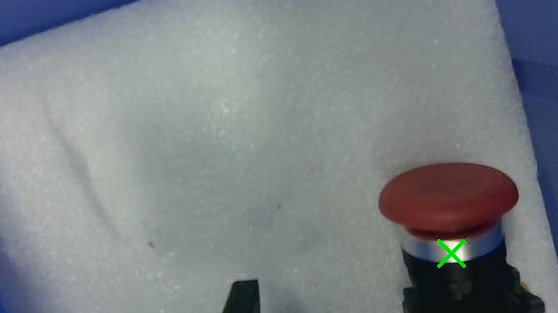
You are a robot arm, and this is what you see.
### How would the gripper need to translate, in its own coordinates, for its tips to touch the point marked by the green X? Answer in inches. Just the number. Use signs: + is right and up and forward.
[+0.9, +0.9, -0.5]

